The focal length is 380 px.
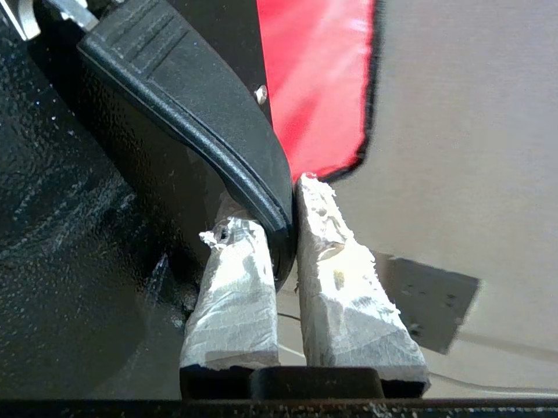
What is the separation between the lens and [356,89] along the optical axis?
30.7 cm

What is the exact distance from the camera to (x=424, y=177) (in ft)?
1.147

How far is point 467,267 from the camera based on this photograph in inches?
16.17

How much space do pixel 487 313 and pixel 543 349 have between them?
8.2cm

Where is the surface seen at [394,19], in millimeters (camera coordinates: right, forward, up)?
(79, 266, 132)

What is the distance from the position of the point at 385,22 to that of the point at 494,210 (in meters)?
0.193

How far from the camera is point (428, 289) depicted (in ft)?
1.487

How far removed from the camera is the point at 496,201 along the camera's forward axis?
34.1 centimetres

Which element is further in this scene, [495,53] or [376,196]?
[376,196]

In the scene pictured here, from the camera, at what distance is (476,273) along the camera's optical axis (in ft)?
1.350

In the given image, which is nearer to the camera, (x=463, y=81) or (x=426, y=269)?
(x=463, y=81)

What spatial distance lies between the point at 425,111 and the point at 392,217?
12.6 cm

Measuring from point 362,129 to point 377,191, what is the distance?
0.073m

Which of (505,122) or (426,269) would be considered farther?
(426,269)

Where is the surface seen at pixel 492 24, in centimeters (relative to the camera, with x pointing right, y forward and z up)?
(13.6, 25.0, 11.8)

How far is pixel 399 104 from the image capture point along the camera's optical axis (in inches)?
12.19

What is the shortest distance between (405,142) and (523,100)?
0.087 meters

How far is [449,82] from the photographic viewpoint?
284 mm

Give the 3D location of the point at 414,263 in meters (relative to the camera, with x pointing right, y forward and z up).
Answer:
(0.150, 0.433, -0.061)

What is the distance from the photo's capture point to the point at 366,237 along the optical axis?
1.414 feet

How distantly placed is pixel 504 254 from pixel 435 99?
0.183 meters
